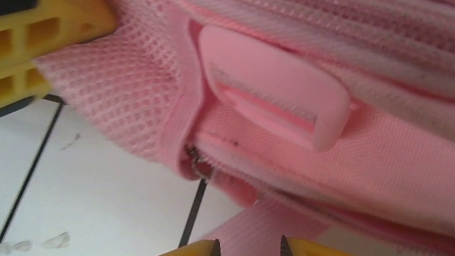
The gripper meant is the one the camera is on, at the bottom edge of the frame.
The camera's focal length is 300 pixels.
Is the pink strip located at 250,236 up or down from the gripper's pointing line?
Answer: down
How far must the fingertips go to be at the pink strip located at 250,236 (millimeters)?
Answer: 36
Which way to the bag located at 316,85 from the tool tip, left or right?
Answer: right
